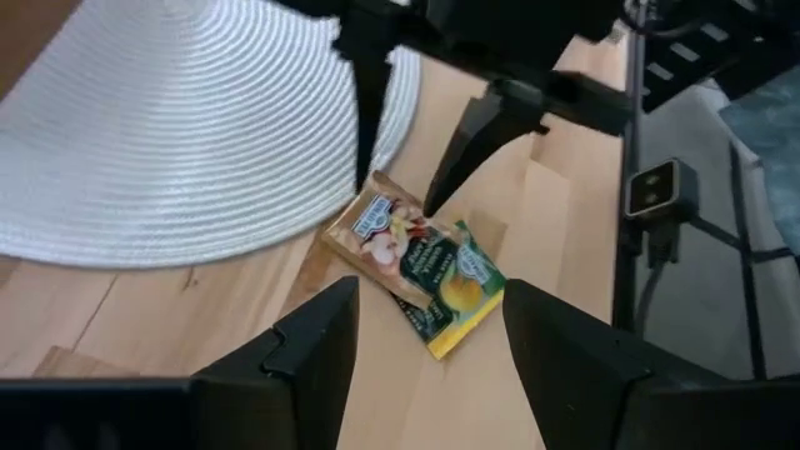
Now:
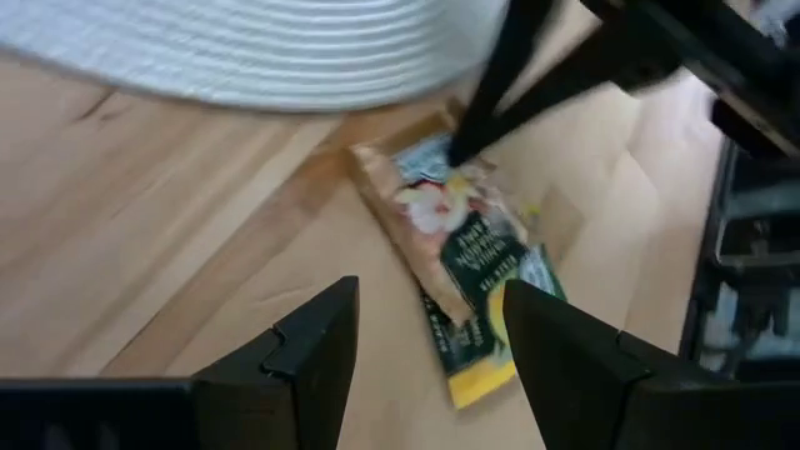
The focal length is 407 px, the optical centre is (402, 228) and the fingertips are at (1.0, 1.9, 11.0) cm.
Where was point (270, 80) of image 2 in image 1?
[269, 227]
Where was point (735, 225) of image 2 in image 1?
[636, 185]
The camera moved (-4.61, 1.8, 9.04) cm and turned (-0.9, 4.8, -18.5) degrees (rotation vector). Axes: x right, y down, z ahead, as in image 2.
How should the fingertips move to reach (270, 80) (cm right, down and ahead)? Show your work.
Same point in image 1: (269, 227)
Lens distortion: small
Without the rotation = (269, 227) rotated by (0.9, -4.8, 18.5) degrees = (239, 171)
Parallax in y = 171 − 80 = 91 px
Pixels from centre = 171 − 228 = -57 px
Depth = (focal length × move down − pixels from centre × move ahead) ÷ parallax = (407 × 1.8 − (-57) × 9.04) ÷ 91 = (732.6 − (-515.28)) ÷ 91 = 1247.88 ÷ 91 = 13.7 cm
Right of the camera = (x − centre x) × depth ÷ focal length = (270 − 402) × 13.7 ÷ 407 = -4.4 cm
Down from the camera = (y − centre y) × depth ÷ focal length = (80 − 228) × 13.7 ÷ 407 = -5.0 cm
From the fingertips = (right, down, depth) − fingertips = (-4.4, -5.0, 13.7) − (1.0, 1.9, 11.0) = (-5.4, -6.9, 2.7) cm
Would the fingertips close on that exact spot? no
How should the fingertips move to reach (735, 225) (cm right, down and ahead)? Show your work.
Same point in image 1: (636, 185)
Lens distortion: small
Without the rotation = (636, 185) rotated by (0.9, -4.8, 18.5) degrees = (596, 249)
Parallax in x = 596 − 735 = -139 px
Pixels from centre = 596 − 402 = 194 px
Depth = (focal length × move right − pixels from centre × move ahead) ÷ parallax = (407 × (-4.61) − 194 × 9.04) ÷ (-139) = (-1876.27 − 1753.76) ÷ (-139) = -3630.03 ÷ (-139) = 26.1 cm
Right of the camera ≈ 21.7 cm
Down from the camera ≈ -0.2 cm
From the fingertips = (right, down, depth) − fingertips = (21.7, -0.2, 26.1) − (1.0, 1.9, 11.0) = (20.7, -2.1, 15.1) cm
Would the fingertips close on that exact spot? no
